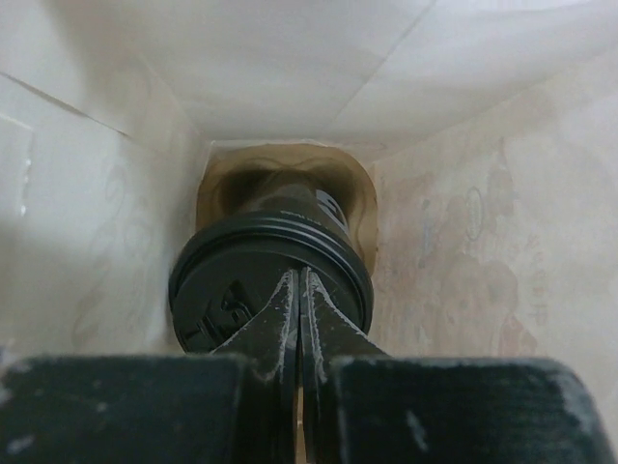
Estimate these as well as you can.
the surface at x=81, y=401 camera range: 31 millimetres
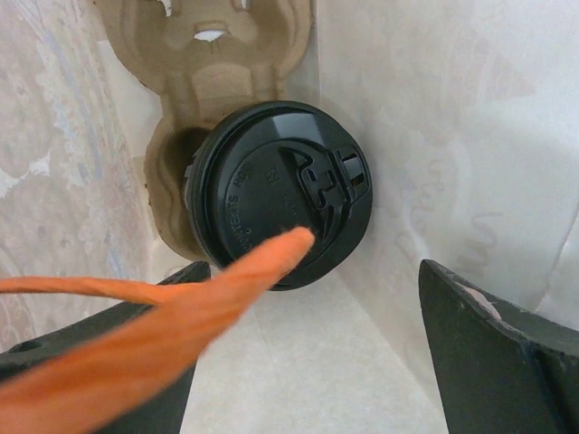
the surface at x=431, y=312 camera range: 127 millimetres
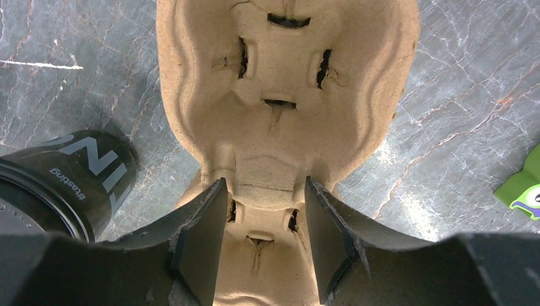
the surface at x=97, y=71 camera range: 209 millimetres
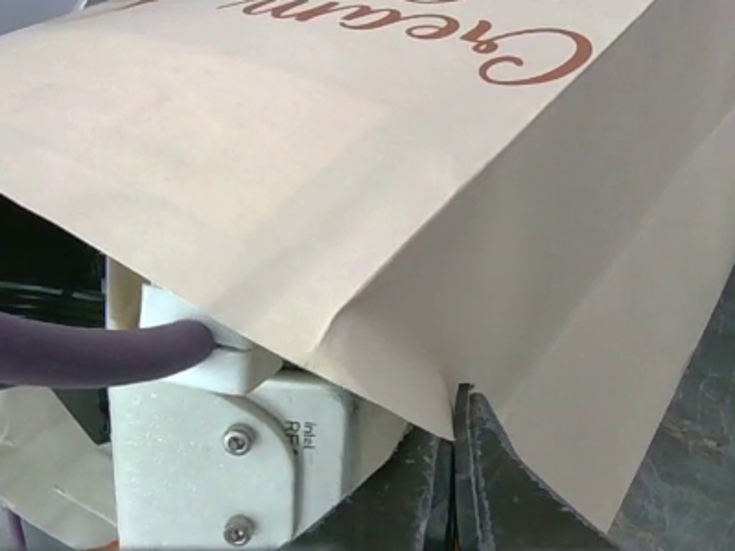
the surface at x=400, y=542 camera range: 78 millimetres
